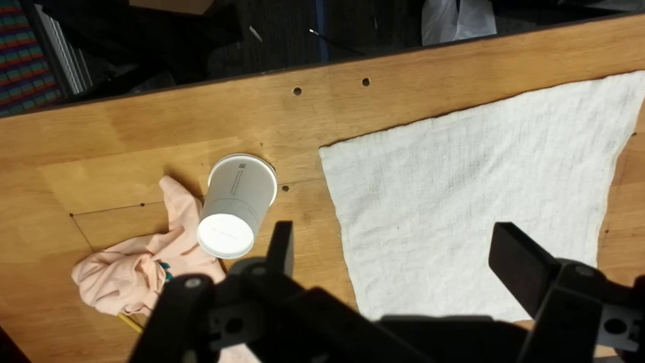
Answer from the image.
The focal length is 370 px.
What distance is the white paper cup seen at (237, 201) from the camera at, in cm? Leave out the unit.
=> 39.7
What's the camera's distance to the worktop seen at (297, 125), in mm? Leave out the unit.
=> 456
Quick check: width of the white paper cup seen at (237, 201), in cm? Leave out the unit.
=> 6.9
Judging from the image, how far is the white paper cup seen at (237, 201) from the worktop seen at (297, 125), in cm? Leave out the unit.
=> 12.4
